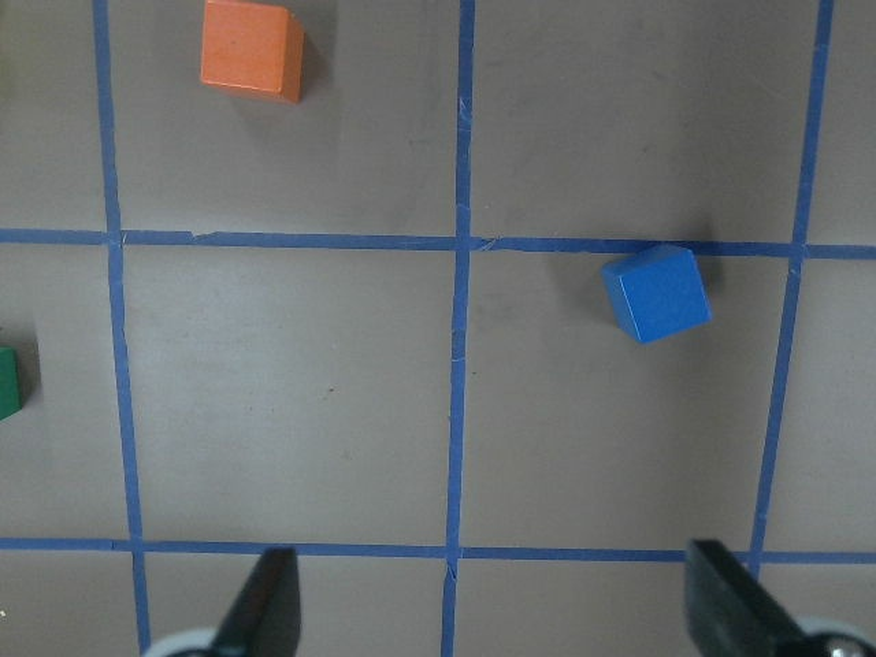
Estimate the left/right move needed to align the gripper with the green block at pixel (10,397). 32.7 centimetres left to line up with the green block at pixel (10,397).
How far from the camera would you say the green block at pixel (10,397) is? It's about 46.2 centimetres away.
